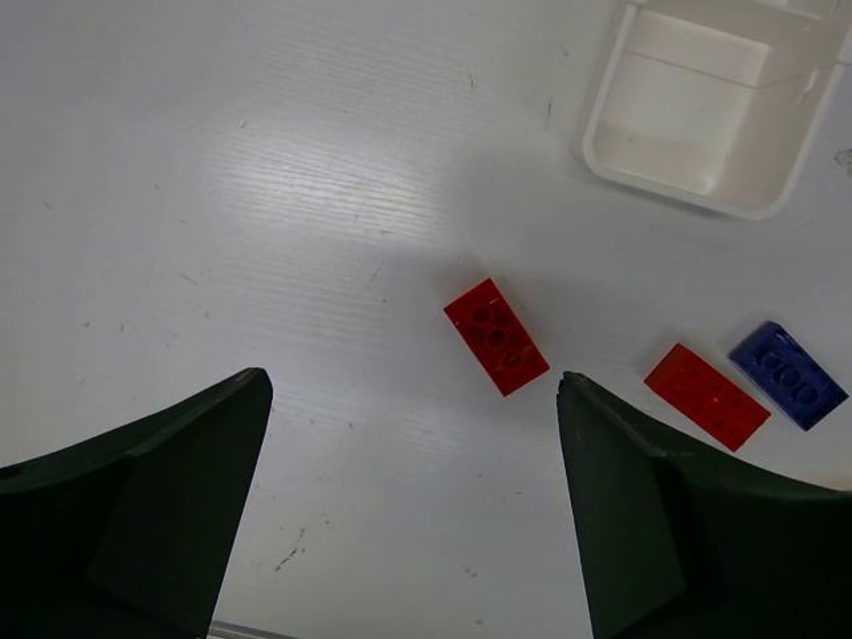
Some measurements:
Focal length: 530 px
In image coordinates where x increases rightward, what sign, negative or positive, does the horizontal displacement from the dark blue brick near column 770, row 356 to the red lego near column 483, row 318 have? Negative.
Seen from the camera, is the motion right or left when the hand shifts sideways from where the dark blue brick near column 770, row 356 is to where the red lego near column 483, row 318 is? Left.
